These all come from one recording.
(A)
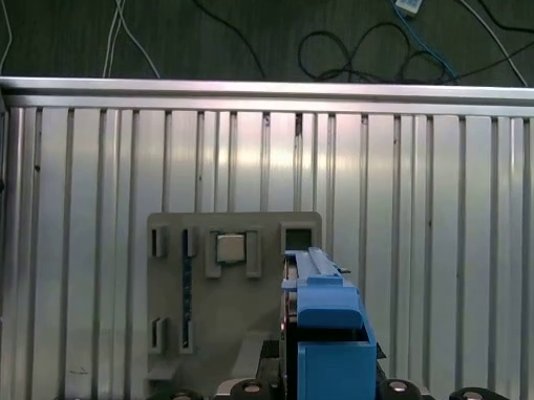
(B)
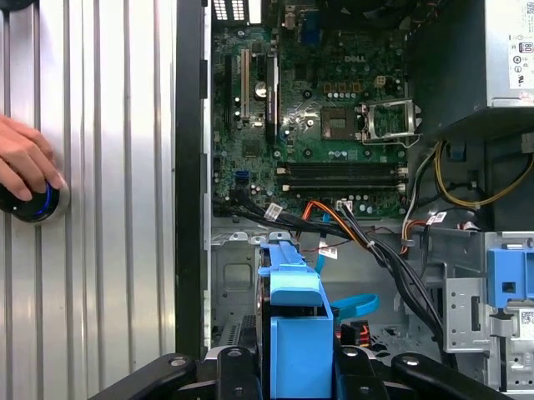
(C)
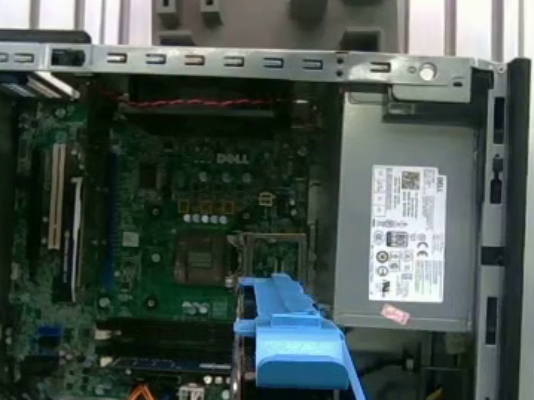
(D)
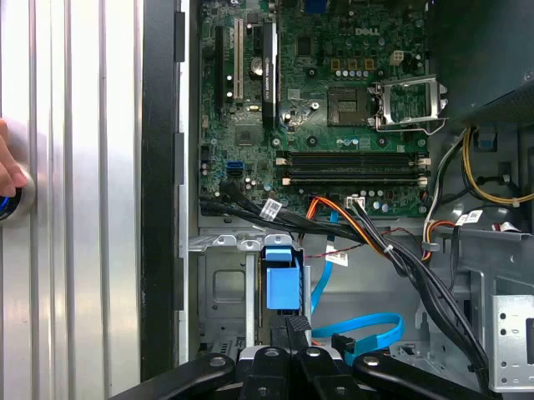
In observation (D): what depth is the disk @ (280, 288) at 211 mm.
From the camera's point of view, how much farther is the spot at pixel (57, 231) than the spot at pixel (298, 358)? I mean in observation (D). 255 mm.
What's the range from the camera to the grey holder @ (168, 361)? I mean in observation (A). 498 mm.
